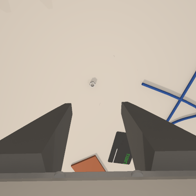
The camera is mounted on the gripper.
how far apart the tile near x=88, y=165 and the nut near x=92, y=86
Measure in centimeters. -> 19.1 cm
Which one is farther, camera-wise: the tile near x=88, y=165 or the nut near x=92, y=86? -> the tile
Please determine whether point x=28, y=67 is closer to the camera than the card near x=120, y=149. -> yes
Which is nearest the camera out of point x=29, y=65 and point x=145, y=104? -> point x=29, y=65
